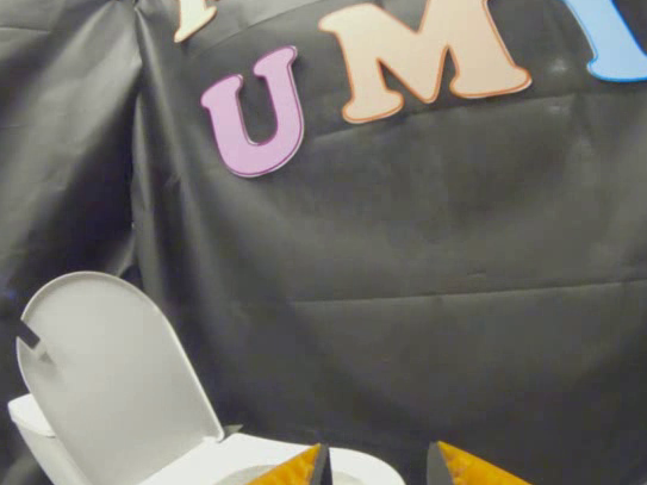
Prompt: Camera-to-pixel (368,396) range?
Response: 27.6 in

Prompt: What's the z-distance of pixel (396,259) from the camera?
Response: 26.1 in

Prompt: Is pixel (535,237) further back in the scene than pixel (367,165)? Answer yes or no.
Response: no

